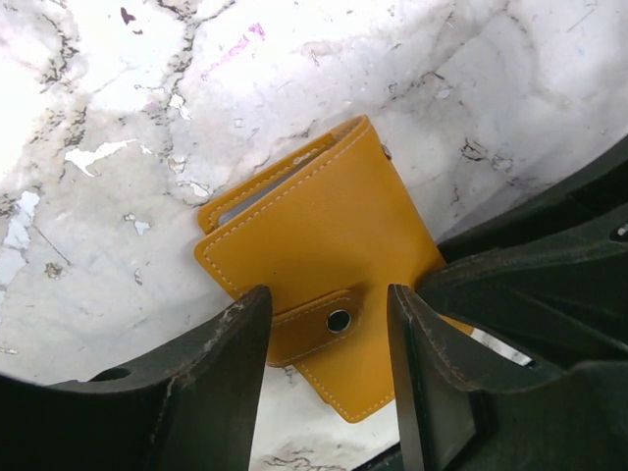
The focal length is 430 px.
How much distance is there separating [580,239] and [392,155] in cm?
7.7

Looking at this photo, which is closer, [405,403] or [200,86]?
[405,403]

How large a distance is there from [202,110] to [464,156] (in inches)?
4.23

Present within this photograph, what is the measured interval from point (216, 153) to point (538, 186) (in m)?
0.147

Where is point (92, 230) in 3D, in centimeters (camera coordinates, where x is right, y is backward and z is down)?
(-7.3, -14.8, -0.2)

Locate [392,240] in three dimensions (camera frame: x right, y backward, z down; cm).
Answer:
(2.9, -15.7, 0.2)

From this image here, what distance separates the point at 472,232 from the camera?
0.168 meters

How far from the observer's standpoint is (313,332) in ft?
0.515

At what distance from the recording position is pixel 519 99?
0.179 metres

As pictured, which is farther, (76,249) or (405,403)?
(76,249)

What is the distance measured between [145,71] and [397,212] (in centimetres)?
9.7

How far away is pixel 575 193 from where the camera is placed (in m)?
0.139

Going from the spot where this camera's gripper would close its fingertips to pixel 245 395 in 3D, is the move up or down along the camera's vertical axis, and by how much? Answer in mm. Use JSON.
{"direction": "down", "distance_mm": 22}

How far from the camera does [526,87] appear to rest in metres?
0.179

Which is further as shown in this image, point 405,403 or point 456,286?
point 456,286

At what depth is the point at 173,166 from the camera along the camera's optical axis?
0.492 ft

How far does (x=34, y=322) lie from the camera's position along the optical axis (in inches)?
5.93

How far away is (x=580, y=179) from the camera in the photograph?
141 millimetres

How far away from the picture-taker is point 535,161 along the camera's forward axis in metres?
0.189

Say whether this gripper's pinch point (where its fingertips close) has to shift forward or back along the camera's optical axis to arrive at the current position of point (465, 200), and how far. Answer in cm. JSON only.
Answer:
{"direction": "forward", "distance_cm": 3.6}

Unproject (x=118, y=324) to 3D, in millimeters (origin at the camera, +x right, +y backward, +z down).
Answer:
(-70, -158, 32)

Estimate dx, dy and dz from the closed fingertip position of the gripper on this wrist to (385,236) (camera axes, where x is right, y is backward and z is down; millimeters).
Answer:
(20, -7, -20)

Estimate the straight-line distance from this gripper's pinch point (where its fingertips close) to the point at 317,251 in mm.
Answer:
16

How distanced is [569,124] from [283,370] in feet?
0.566

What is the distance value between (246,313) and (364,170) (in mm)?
65
